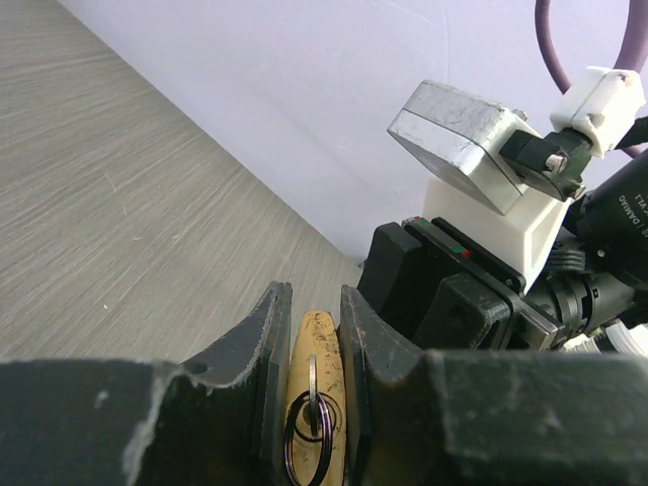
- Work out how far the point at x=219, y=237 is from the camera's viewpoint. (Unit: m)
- That's 0.531 meters.
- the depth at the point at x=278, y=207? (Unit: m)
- Somewhere near 0.678 meters.
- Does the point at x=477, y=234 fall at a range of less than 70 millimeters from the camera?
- No.
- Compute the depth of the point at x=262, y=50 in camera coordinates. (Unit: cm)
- Roughly 62.3 centimeters.
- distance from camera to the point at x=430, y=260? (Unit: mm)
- About 161 millimeters.
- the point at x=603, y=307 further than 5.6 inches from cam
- Yes.
